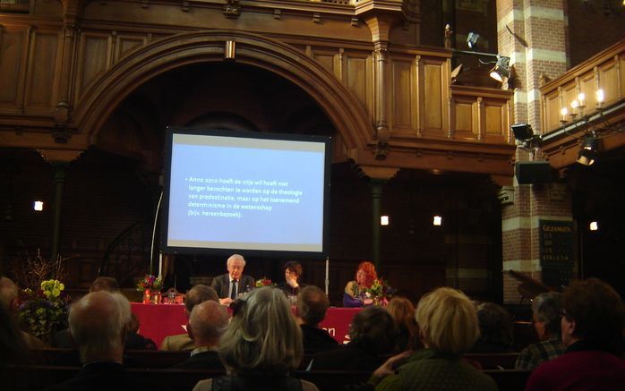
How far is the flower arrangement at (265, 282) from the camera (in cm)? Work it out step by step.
Endpoints: (255, 284), (273, 283)
Real size: about 23.5 cm
Size in pixels = sqrt((273 - 255)^2 + (284 - 283)^2) = 18 px
Focal length: about 610 px
Depth = focal length * real size / size in pixels = 610 * 23.5 / 18 = 796.4 cm
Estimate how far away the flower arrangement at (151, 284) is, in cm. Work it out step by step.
Endpoints: (137, 284), (162, 283)
Real size: about 32.9 cm
Size in pixels = sqrt((162 - 137)^2 + (284 - 283)^2) = 25 px
Depth = focal length * real size / size in pixels = 610 * 32.9 / 25 = 802.8 cm
